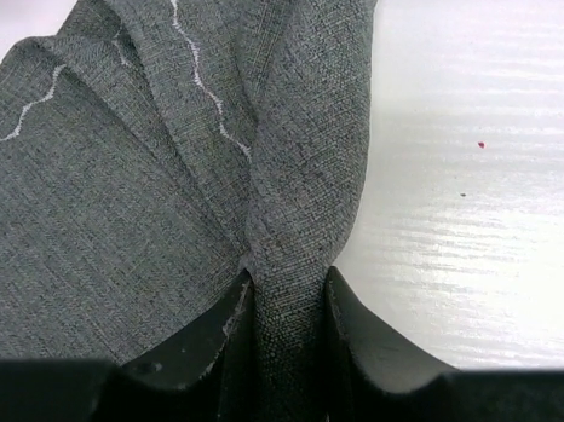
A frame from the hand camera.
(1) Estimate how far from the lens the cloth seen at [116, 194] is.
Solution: about 7.4 inches
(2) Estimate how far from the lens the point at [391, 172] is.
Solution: about 6.6 inches
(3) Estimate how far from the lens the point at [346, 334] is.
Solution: about 3.7 inches
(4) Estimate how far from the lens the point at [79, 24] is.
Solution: about 8.3 inches
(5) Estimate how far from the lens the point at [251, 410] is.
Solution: about 4.9 inches
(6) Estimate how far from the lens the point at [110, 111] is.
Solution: about 7.8 inches
